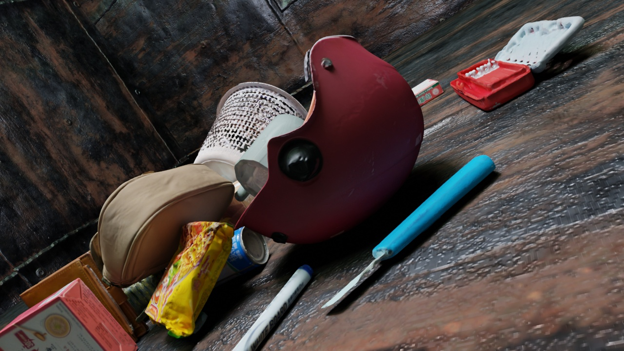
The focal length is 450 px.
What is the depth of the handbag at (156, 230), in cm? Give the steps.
Endpoints: (102, 277), (219, 174)
Real size ≈ 20.9 cm
Size in pixels = √((219 − 102)² + (277 − 174)²) = 156 px
Distance from the camera = focal length × real size / size in pixels = 450 × 20.9 / 156 = 60.3 cm
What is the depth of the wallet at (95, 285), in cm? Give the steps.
Endpoints: (79, 257), (136, 340)
Real size ≈ 12.9 cm
Size in pixels = √((136 − 79)² + (340 − 257)²) = 101 px
Distance from the camera = focal length × real size / size in pixels = 450 × 12.9 / 101 = 57.5 cm
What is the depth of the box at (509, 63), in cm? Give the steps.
Endpoints: (466, 100), (581, 17)
Real size ≈ 20.4 cm
Size in pixels = √((581 − 466)² + (100 − 17)²) = 142 px
Distance from the camera = focal length × real size / size in pixels = 450 × 20.4 / 142 = 64.6 cm
